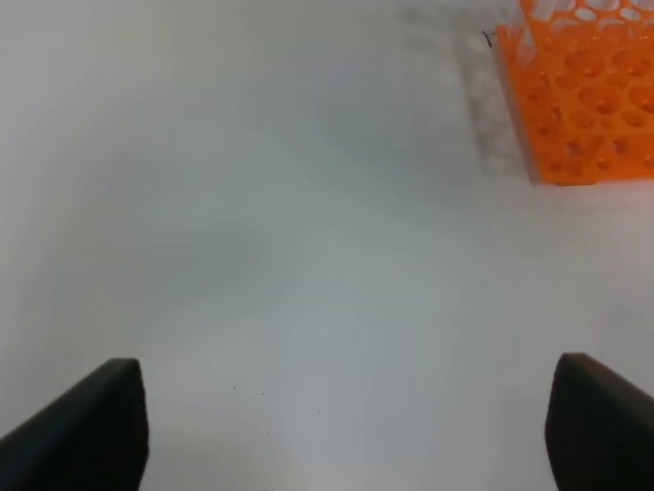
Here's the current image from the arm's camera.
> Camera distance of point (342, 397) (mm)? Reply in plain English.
Seen from the camera, point (342, 397) lies at a depth of 344 millimetres.
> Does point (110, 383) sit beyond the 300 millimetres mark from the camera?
no
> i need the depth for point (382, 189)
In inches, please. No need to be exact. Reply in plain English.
Seen from the camera, point (382, 189) lies at a depth of 17 inches.
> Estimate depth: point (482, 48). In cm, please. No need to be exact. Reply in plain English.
The distance between the lens and point (482, 48) is 54 centimetres.
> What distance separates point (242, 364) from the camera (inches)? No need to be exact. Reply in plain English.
Point (242, 364) lies at roughly 14 inches from the camera.
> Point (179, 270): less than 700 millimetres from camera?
yes
